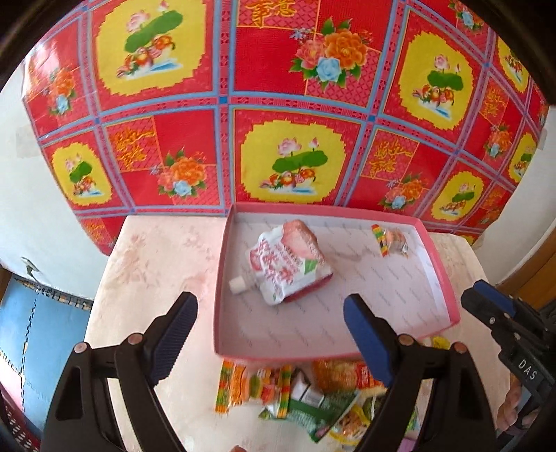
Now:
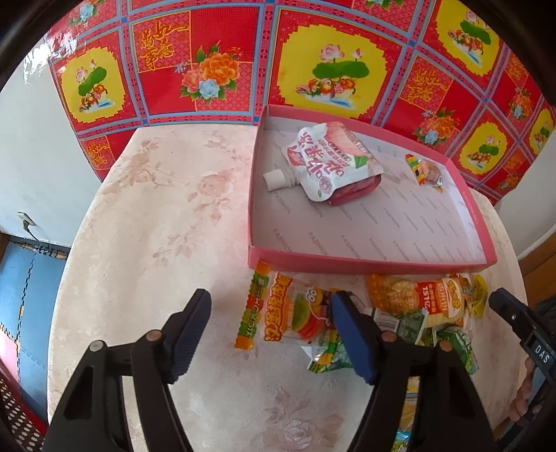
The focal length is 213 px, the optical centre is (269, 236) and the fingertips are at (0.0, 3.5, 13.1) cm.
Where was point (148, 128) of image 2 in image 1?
[136, 218]
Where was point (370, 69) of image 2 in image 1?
[328, 155]
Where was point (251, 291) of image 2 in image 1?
[221, 378]
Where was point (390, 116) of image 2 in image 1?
[353, 194]
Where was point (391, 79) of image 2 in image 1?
[351, 160]
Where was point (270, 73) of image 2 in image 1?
[233, 172]
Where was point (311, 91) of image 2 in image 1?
[273, 184]
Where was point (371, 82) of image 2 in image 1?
[331, 167]
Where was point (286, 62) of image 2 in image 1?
[247, 161]
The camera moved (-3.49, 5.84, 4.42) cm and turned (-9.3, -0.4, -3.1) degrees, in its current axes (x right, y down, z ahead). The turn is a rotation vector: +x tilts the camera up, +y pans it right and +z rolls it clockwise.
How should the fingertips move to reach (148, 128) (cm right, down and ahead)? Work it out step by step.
Match in image 1: (136, 218)
Lens distortion: too large to triangulate
Depth ≈ 21.0 cm
Right of the camera ≈ -15.2 cm
Down from the camera ≈ -13.6 cm
Offset = (right, down, depth) − fingertips = (-15.2, -13.6, 21.0) − (0.0, 3.5, 13.1) = (-15.2, -17.1, 7.9) cm
Between the fingers? no
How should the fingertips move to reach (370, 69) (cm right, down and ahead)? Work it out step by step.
Match in image 1: (328, 155)
Lens distortion: too large to triangulate
Depth ≈ 15.3 cm
Right of the camera ≈ 10.6 cm
Down from the camera ≈ -17.7 cm
Offset = (right, down, depth) − fingertips = (10.6, -17.7, 15.3) − (0.0, 3.5, 13.1) = (10.6, -21.2, 2.2) cm
Between the fingers? no
